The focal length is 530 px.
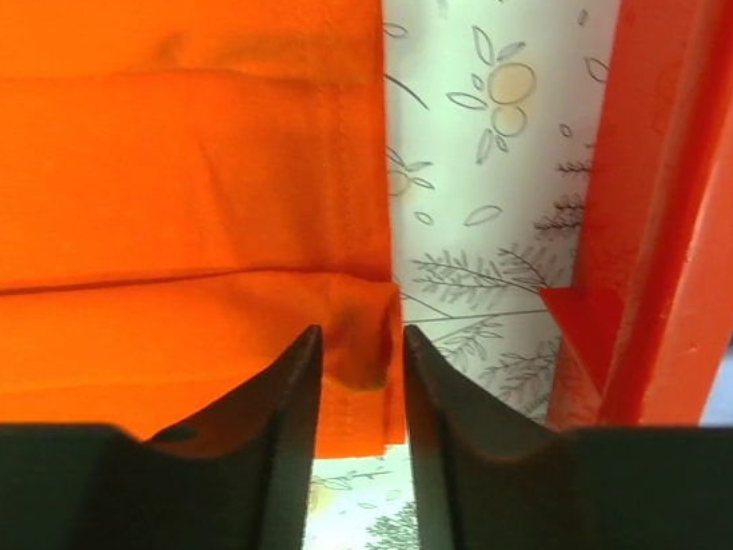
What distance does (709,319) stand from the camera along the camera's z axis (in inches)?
3.43

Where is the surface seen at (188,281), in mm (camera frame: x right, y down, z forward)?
(-55, 2, 163)

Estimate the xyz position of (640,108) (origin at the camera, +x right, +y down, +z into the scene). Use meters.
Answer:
(0.066, -0.040, 0.126)

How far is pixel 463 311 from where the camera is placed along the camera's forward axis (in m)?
0.177

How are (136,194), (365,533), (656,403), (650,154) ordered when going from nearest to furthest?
1. (656,403)
2. (650,154)
3. (136,194)
4. (365,533)

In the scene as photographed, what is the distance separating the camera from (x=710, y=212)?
7.9 centimetres

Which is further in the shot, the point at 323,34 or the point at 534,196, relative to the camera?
the point at 534,196

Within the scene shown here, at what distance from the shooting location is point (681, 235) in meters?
0.083

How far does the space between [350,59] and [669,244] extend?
90 mm

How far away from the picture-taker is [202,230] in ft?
0.515

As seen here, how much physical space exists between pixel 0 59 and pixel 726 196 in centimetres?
16.5

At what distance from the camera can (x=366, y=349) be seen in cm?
16.0

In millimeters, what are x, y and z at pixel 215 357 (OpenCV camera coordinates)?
(-47, 26, 164)

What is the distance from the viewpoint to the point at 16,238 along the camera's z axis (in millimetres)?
156

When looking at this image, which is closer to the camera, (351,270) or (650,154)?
(650,154)

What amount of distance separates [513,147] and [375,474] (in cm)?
13.7

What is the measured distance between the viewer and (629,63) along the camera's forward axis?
13.1cm

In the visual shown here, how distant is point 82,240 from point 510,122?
0.431 ft

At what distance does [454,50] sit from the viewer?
0.455ft

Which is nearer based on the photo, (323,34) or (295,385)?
(295,385)

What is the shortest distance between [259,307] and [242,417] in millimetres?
80

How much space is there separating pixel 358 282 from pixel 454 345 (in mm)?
47

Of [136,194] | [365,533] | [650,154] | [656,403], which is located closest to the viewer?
[656,403]
